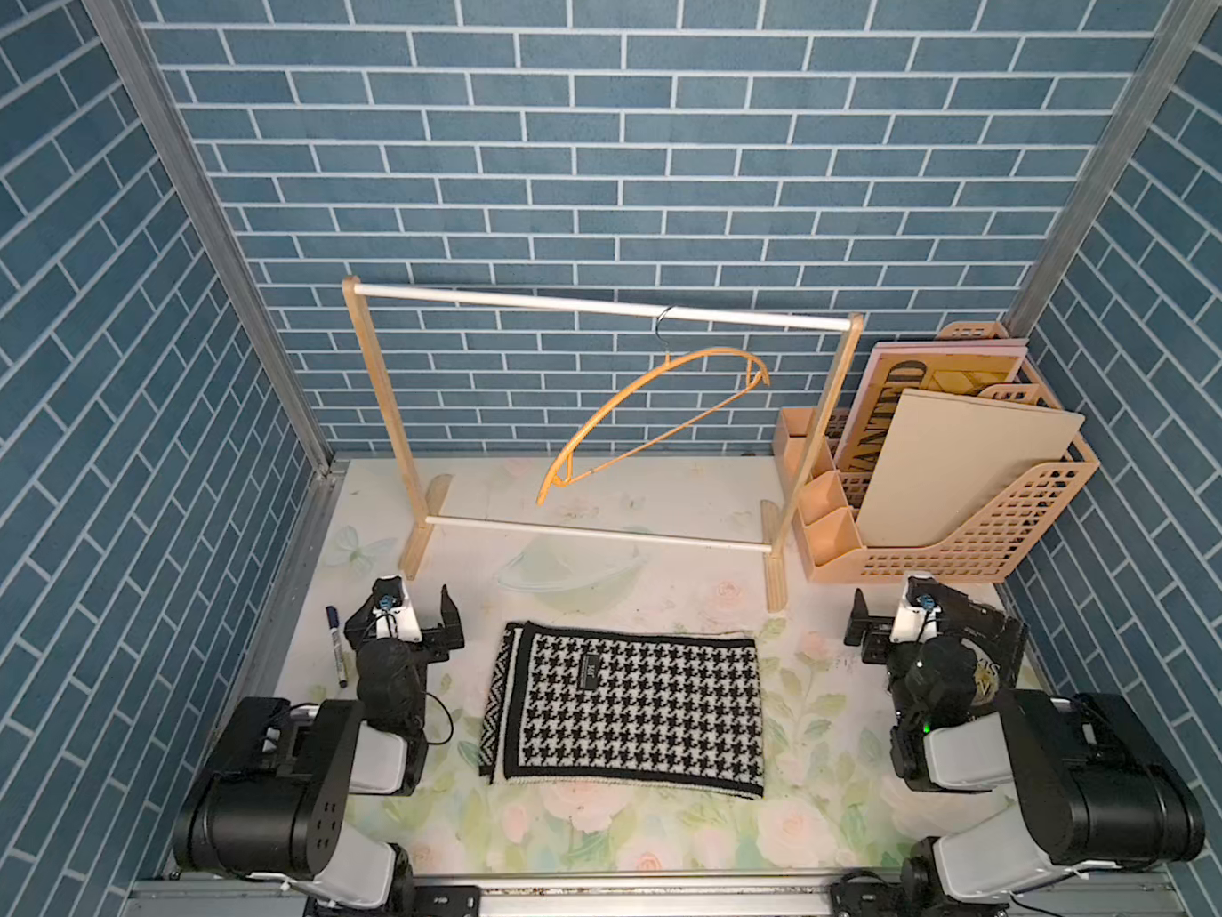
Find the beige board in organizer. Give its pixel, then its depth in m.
(951, 449), 0.938 m
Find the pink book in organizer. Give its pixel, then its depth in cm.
(893, 368), 97.2 cm
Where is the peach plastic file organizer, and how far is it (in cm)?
(952, 472), 95.6 cm
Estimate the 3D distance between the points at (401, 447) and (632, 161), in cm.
51.0
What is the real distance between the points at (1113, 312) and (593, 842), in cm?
96.4
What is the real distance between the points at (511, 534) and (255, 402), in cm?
46.3
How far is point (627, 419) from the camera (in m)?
1.219
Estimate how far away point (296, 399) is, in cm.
114.1
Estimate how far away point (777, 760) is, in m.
0.880
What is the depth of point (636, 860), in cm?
79.7
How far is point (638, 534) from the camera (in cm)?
112.3
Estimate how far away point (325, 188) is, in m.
0.891
